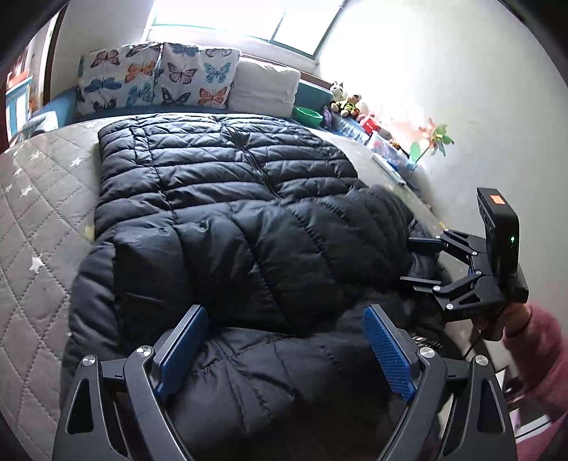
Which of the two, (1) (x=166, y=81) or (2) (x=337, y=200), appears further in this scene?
(1) (x=166, y=81)

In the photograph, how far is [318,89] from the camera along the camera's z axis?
190.6 centimetres

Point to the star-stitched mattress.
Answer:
(32, 199)

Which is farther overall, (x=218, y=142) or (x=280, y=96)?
(x=280, y=96)

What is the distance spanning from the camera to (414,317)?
0.653 feet

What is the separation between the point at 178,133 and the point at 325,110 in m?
2.307

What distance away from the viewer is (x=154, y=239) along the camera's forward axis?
125 mm

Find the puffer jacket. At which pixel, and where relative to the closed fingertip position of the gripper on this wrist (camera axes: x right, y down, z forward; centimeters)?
(227, 220), offset (-4.4, -5.4, 2.9)

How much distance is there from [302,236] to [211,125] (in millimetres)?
323

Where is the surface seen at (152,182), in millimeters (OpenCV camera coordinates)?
(-150, -72, 205)

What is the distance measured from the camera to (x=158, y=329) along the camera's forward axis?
11.2cm

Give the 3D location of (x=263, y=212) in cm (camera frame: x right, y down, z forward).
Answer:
(-1.8, -2.7, 17.8)

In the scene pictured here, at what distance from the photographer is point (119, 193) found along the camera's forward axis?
0.176 meters

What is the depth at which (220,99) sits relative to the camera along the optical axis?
144.8 cm

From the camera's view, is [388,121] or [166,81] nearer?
[166,81]

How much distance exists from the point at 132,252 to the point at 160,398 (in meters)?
0.093

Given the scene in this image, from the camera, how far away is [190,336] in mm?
88

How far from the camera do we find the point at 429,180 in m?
1.596

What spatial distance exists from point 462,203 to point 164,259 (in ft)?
6.676
